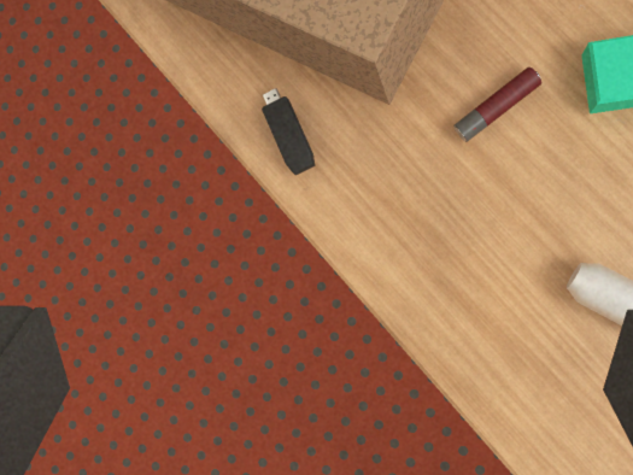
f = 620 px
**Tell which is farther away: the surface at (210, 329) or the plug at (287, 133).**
The surface at (210, 329)

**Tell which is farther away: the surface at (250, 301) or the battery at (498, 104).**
The surface at (250, 301)

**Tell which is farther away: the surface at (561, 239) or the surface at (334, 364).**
The surface at (334, 364)

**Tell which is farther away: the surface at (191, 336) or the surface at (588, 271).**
The surface at (191, 336)

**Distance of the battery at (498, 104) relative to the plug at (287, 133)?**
10.3 centimeters

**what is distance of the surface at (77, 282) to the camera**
124.8 centimeters

